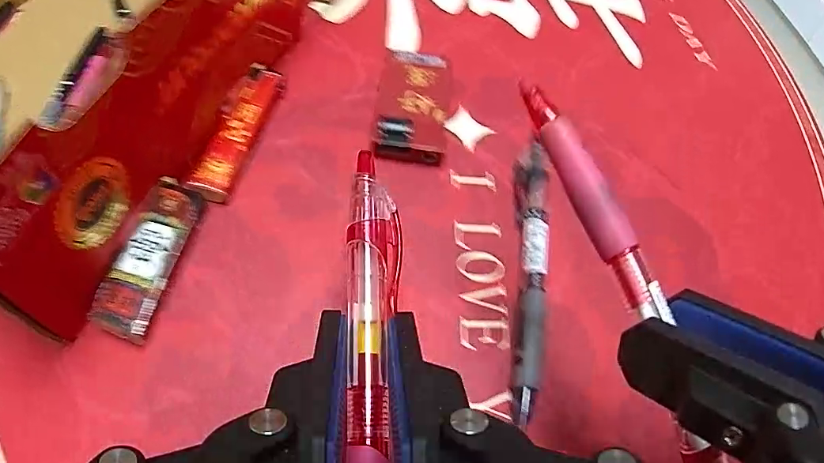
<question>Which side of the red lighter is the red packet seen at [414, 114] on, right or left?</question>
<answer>right</answer>
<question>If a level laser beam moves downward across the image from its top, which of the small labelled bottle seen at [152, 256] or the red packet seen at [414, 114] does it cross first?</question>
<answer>the red packet</answer>
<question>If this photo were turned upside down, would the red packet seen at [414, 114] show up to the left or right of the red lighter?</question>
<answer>left</answer>
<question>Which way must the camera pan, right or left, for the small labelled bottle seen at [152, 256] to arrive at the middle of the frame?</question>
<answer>left</answer>
